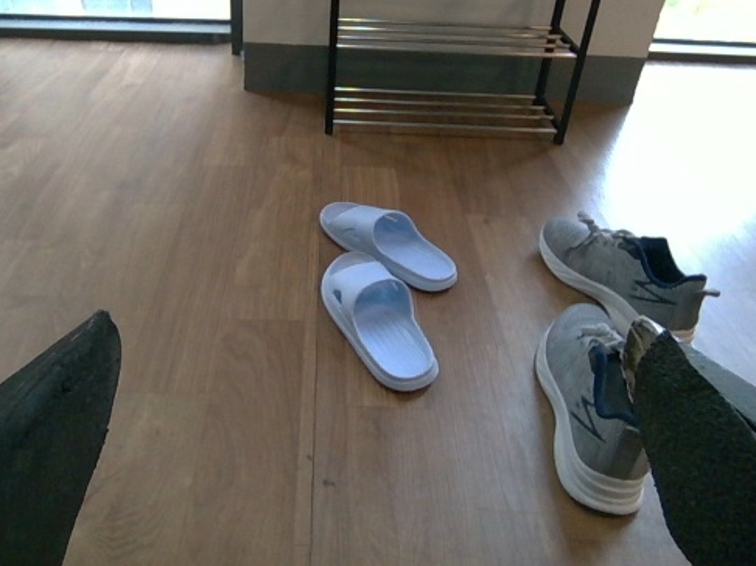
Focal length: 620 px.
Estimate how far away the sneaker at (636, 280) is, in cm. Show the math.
Physical size ≈ 23.8 cm
Edge pixels: (567, 219), (694, 332)
Size in pixels = sqrt((694 - 567)^2 + (332 - 219)^2) = 170 px
Distance from the camera = focal length * physical size / size in pixels = 620 * 23.8 / 170 = 86.8 cm
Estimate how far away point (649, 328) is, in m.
0.094
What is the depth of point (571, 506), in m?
0.616
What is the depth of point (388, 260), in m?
0.916
